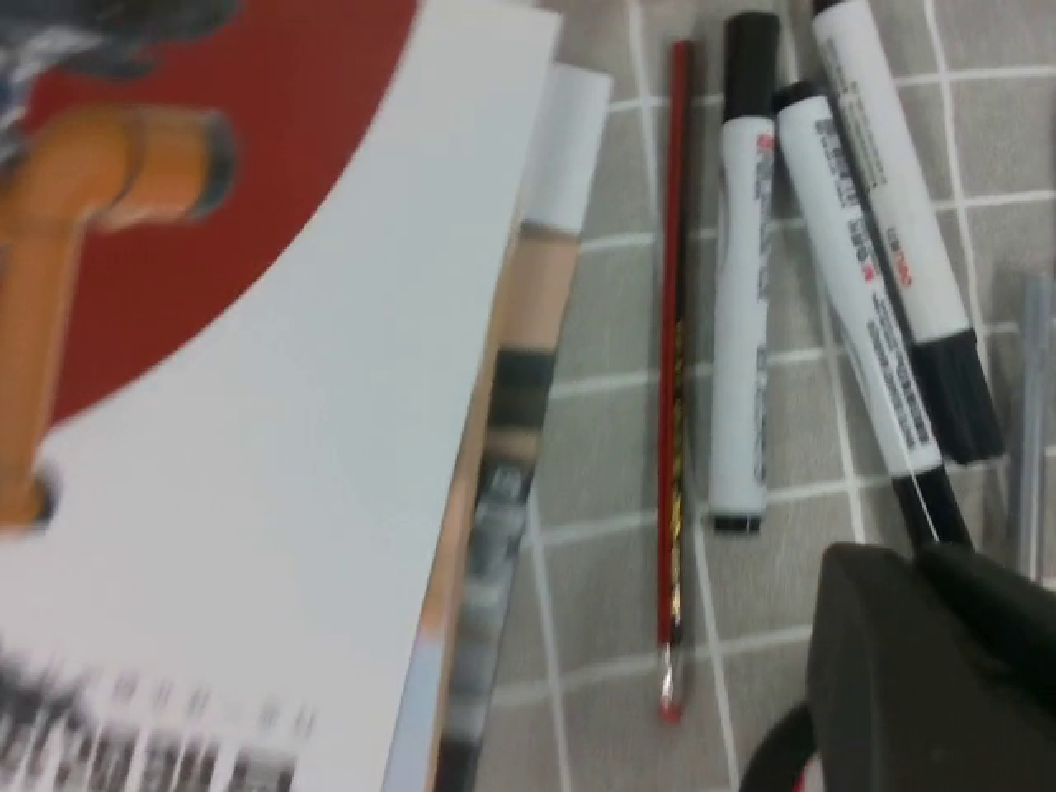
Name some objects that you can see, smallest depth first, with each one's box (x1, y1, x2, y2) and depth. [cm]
- white marker: [710, 12, 779, 533]; 27.4 cm
- red pencil: [657, 41, 693, 721]; 28.1 cm
- white marker: [776, 82, 970, 548]; 28.6 cm
- white marker: [813, 0, 1003, 464]; 28.7 cm

